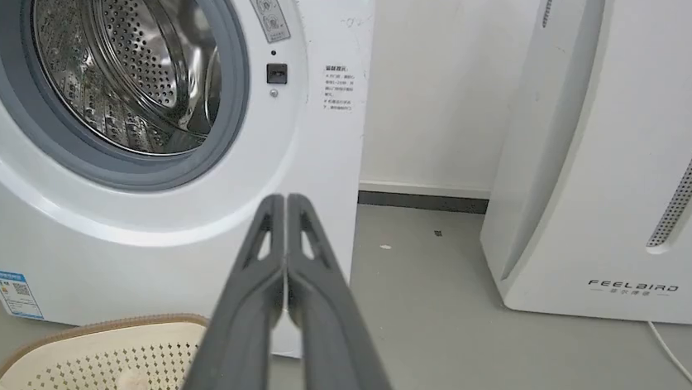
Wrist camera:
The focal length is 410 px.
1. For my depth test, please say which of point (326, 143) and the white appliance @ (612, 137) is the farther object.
the white appliance @ (612, 137)
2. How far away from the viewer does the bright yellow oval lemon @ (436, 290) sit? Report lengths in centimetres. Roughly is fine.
bright yellow oval lemon not visible
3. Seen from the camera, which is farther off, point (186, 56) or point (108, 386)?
point (186, 56)
